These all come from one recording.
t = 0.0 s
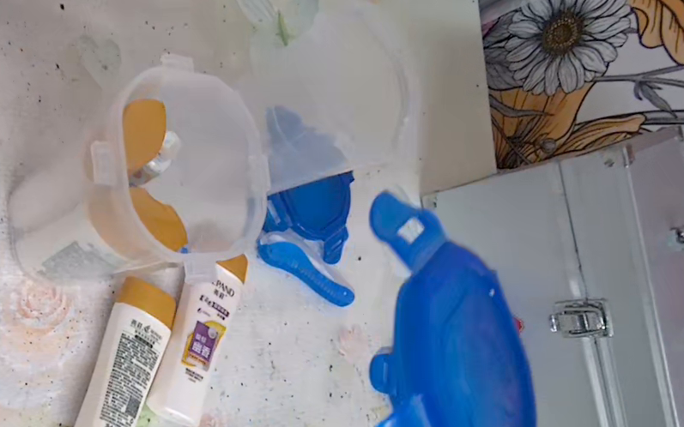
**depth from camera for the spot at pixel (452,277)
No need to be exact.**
0.22 m.

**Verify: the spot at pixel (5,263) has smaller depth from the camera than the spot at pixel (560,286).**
Yes.

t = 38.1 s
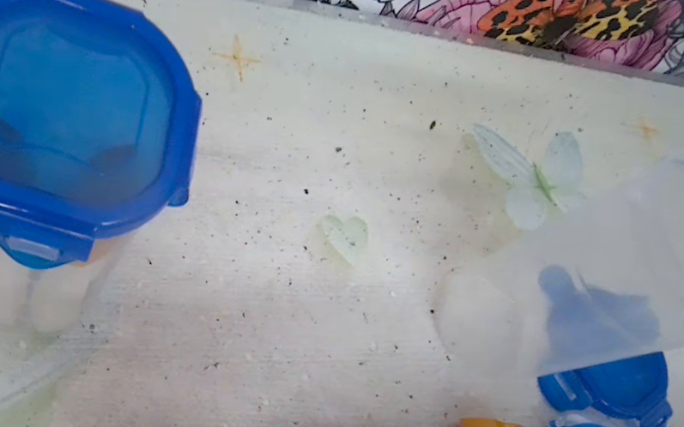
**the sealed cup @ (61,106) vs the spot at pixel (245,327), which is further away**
The spot at pixel (245,327).

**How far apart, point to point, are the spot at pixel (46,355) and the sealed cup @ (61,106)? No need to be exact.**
0.15 m.

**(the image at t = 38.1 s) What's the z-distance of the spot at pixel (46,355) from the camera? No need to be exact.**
0.26 m.

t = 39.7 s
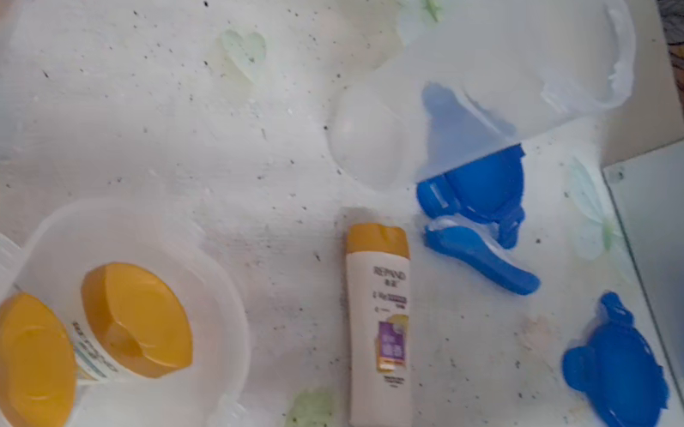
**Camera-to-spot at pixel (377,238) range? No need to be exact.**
0.39 m.

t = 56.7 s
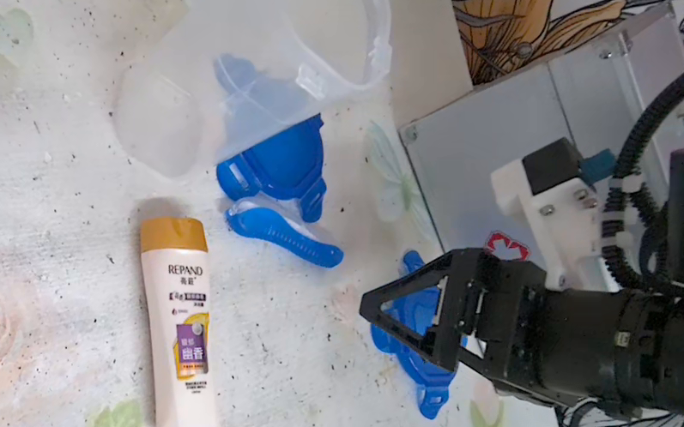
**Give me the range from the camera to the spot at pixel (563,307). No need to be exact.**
0.38 m.

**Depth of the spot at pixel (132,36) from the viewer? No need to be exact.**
0.37 m.

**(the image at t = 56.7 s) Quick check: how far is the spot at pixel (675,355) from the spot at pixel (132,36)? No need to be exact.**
0.34 m.

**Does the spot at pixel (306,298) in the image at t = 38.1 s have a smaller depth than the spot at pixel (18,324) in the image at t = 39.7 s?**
No.

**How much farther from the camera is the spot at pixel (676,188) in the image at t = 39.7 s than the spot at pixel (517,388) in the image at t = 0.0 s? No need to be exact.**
0.34 m.

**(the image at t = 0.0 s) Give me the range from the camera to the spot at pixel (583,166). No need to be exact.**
0.55 m.

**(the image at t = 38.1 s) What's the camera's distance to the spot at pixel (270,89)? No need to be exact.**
0.42 m.

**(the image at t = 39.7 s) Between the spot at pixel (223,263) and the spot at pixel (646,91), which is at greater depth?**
The spot at pixel (646,91).

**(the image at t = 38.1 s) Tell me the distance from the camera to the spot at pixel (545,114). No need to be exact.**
0.56 m.

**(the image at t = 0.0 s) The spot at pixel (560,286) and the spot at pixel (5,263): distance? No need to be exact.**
0.46 m.

